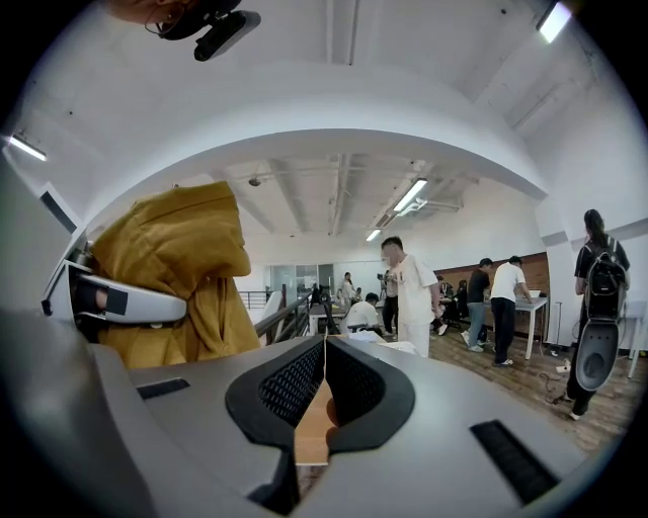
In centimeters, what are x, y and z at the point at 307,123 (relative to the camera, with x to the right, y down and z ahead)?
(-10.8, -79.9, 70.9)

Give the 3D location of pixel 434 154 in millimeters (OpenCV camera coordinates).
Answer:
(794, -777, 834)

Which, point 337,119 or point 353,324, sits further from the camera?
point 353,324

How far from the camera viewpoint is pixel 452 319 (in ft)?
9.103

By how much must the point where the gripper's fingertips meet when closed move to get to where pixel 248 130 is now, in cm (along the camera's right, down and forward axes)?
(-46.8, -86.0, 60.0)

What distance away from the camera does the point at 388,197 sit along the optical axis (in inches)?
145.53

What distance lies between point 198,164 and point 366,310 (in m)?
2.345

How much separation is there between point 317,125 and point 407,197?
2603 millimetres

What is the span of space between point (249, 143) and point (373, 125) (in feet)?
2.488

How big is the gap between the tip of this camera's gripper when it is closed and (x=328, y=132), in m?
1.027

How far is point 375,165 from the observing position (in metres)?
2.588

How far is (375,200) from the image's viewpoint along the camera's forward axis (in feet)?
12.754

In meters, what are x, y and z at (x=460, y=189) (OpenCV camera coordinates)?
(3.076, -1.630, 2.627)

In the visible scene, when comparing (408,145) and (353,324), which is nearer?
(408,145)

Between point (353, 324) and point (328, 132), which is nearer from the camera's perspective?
point (328, 132)

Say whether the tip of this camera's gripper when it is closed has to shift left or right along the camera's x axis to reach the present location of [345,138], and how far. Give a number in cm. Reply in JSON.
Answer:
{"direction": "right", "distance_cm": 13.0}

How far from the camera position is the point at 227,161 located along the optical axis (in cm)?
85.4

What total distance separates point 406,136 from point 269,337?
4987 millimetres

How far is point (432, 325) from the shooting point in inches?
112.34

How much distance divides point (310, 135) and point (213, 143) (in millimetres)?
644

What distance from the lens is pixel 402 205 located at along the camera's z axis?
299.3cm

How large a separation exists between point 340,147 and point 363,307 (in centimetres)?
186.6

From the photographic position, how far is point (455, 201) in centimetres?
296.9

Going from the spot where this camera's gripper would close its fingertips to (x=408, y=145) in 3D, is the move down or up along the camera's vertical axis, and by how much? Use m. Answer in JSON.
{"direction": "up", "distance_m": 0.823}

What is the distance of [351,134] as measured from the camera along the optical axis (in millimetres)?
752
